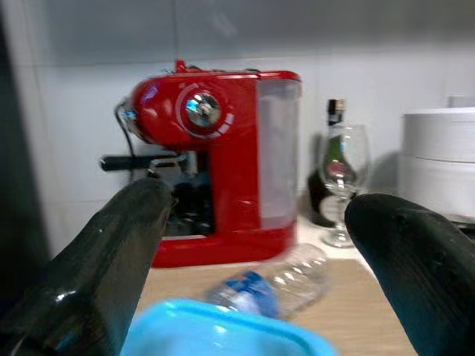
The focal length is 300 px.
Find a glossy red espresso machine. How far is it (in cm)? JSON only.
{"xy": [233, 119], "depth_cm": 39.6}
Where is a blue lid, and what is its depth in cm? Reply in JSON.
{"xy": [179, 326], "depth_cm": 19.6}
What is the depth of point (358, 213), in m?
0.093
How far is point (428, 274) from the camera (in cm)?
6.5
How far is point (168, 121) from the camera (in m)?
0.393
